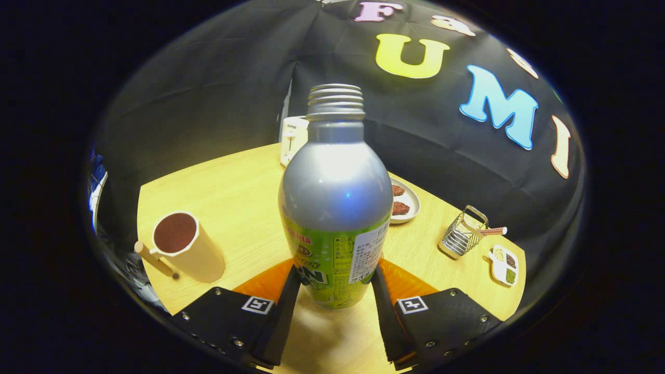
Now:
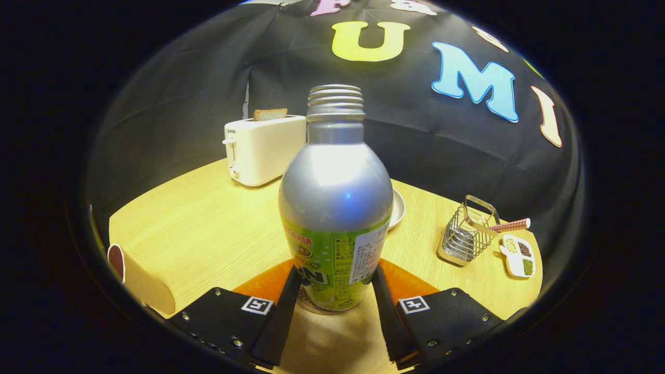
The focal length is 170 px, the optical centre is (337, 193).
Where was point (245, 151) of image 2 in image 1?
[300, 143]
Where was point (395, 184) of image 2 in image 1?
[414, 189]
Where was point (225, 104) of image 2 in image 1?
[269, 93]
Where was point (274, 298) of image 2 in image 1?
on the gripper
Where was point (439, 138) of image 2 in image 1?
[457, 155]
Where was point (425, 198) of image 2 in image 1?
[437, 203]
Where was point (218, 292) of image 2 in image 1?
on the gripper
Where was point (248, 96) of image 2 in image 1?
[291, 90]
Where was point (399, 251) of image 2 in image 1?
[410, 238]
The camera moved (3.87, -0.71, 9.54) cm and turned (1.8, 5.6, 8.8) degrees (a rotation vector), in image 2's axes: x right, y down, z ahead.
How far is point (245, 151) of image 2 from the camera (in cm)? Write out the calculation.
In image 1: (300, 143)
Lens distortion: too large to triangulate
Estimated depth ~ 32.3 cm
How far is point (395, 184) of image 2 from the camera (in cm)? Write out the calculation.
In image 1: (414, 189)
Lens distortion: small
Corrected for the turn = (414, 189) rotated by (-1.8, -5.6, -8.8) degrees = (394, 184)
Disparity in x = 394 - 395 = -1 px, too small to triangulate
Estimated depth ~ 45.6 cm
